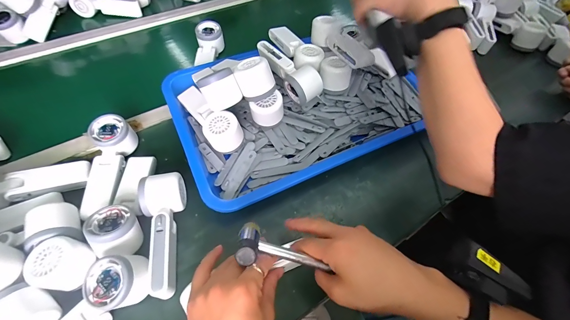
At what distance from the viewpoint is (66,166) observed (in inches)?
17.12

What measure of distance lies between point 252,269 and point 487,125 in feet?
0.93

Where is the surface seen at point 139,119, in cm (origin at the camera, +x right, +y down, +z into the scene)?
(-27.3, -7.5, 51.9)

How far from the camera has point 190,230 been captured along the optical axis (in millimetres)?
408

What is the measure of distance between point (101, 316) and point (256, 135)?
0.33 metres

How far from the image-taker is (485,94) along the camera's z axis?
0.30 m

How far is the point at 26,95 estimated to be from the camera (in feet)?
2.32

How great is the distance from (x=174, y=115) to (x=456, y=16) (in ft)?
1.43

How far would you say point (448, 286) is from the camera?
280mm

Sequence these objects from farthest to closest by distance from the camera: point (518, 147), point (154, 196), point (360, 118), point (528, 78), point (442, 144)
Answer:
point (528, 78) → point (360, 118) → point (154, 196) → point (442, 144) → point (518, 147)

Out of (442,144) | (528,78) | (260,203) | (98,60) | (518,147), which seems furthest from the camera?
(98,60)

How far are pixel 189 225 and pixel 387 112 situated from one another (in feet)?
1.31

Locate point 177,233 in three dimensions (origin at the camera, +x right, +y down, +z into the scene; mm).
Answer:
(-155, 105, 397)

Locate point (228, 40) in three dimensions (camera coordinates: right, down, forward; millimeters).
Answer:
(-339, -723, 1668)

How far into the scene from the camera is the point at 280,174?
1.485 feet

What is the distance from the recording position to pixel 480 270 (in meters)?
0.27

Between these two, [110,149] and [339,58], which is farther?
[339,58]

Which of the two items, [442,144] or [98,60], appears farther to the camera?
[98,60]

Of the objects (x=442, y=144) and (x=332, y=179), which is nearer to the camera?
(x=442, y=144)

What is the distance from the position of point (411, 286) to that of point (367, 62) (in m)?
0.37

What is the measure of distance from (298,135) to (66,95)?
746 mm

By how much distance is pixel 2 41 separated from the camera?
0.68m

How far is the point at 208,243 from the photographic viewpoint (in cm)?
40.1
